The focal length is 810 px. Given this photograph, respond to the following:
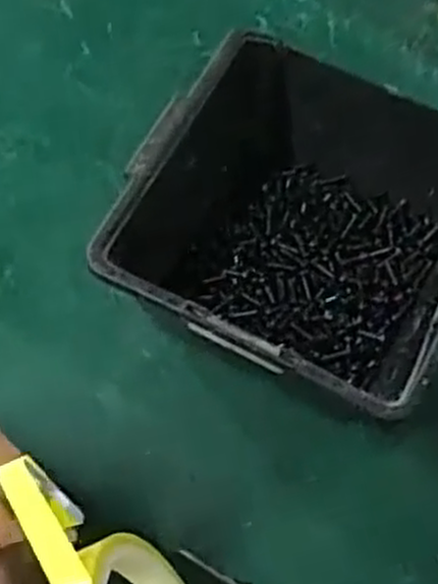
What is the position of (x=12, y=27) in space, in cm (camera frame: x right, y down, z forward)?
(-9.6, -12.2, 39.1)

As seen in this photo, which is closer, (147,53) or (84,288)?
(84,288)

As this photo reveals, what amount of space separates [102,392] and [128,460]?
0.03 meters

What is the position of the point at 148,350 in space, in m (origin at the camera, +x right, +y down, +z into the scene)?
(-0.028, 0.024, 0.323)

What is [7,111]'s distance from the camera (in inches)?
14.59

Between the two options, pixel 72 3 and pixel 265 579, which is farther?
pixel 72 3

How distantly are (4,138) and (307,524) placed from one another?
212mm

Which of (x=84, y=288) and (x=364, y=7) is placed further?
(x=364, y=7)

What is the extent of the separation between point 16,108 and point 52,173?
37 mm

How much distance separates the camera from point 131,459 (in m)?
0.30

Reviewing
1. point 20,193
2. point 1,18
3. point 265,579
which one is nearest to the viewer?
point 265,579

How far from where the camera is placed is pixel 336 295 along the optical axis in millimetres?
322

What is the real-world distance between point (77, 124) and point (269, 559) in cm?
20.7

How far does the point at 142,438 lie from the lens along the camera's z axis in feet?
1.01

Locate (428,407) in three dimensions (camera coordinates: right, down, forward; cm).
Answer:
(8.1, 4.5, 31.6)

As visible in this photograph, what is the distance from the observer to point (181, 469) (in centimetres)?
30.5

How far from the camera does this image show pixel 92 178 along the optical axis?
14.17 inches

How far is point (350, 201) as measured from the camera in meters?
0.34

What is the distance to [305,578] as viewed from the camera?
0.29 meters

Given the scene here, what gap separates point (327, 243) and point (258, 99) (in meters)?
0.07

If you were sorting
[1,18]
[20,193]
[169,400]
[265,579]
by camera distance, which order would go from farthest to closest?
[1,18]
[20,193]
[169,400]
[265,579]

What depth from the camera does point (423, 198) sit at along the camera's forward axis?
336 mm

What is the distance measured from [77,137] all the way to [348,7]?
5.65 inches
